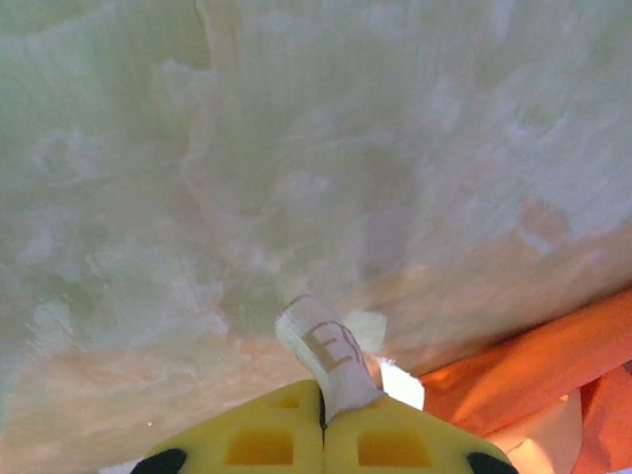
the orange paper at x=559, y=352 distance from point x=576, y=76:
252 mm
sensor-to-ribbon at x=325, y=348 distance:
79 mm
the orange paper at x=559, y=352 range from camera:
317 mm
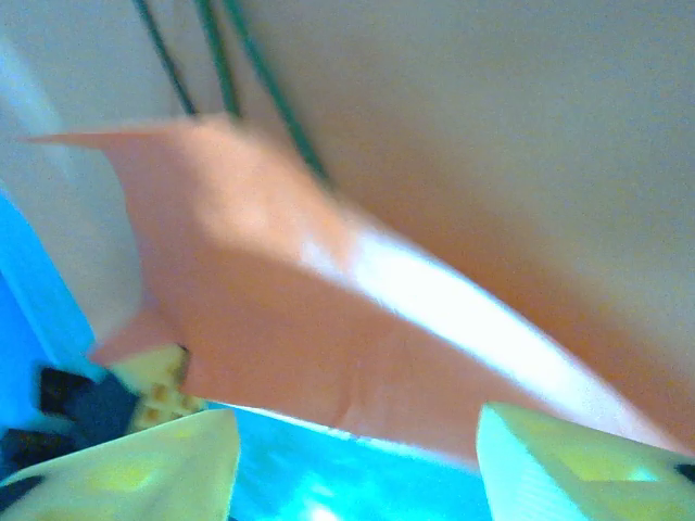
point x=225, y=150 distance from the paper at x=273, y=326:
95 mm
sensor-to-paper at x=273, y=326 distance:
232 mm
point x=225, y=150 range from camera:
204 mm
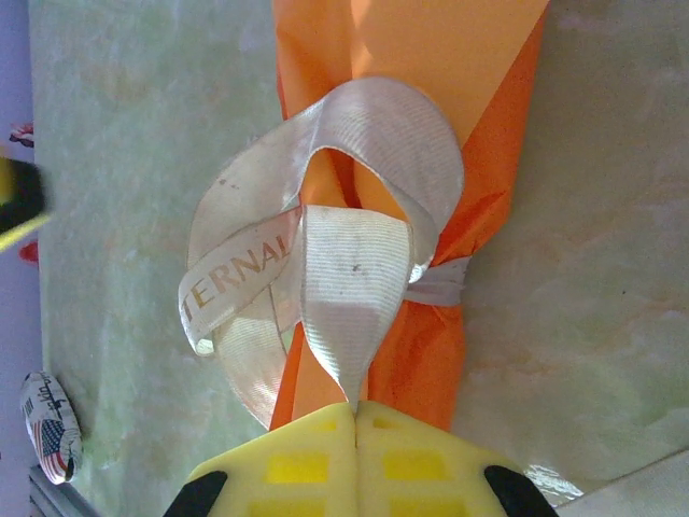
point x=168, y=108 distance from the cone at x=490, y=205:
277 mm
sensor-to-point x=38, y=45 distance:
535 mm
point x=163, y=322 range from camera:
330 mm
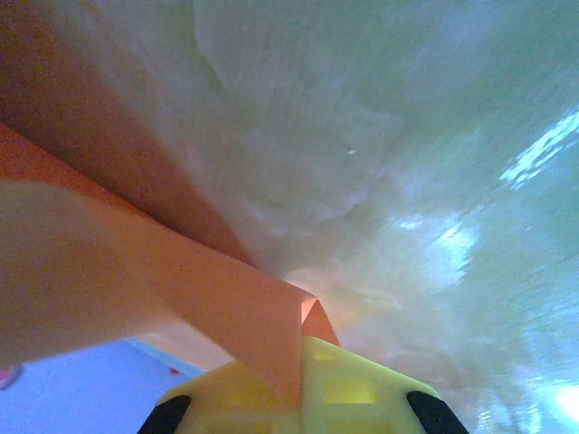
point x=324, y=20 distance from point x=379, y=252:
71 mm
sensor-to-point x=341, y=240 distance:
116 mm
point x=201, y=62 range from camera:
85 mm
